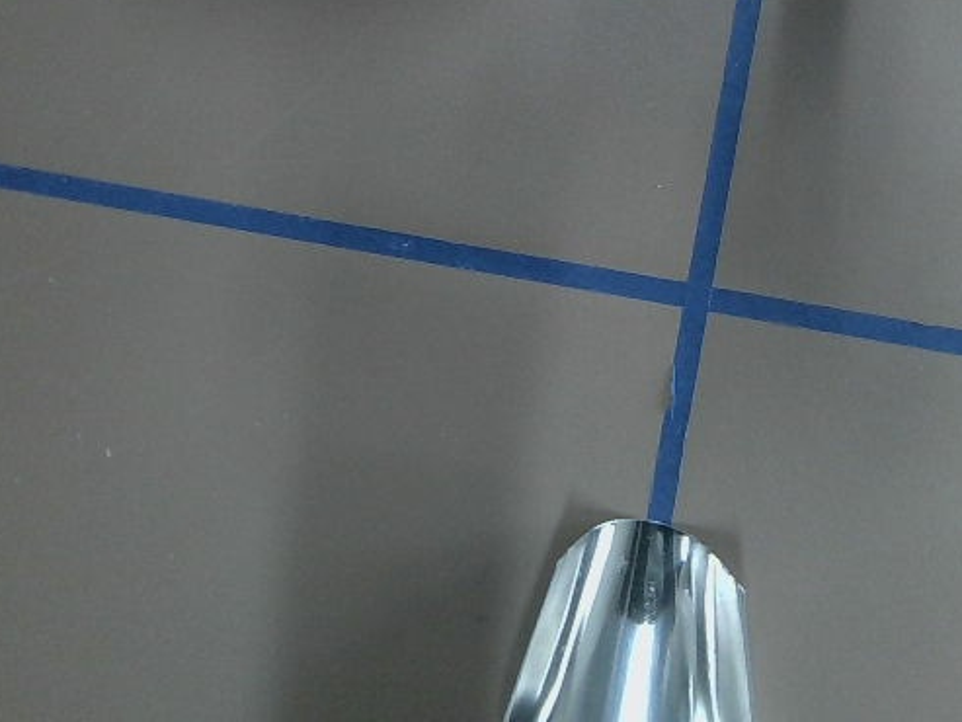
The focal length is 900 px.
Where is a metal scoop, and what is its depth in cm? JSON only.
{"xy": [642, 629], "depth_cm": 33.3}
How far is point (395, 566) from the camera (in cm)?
35.6
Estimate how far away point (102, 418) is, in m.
0.36
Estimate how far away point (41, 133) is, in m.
0.37
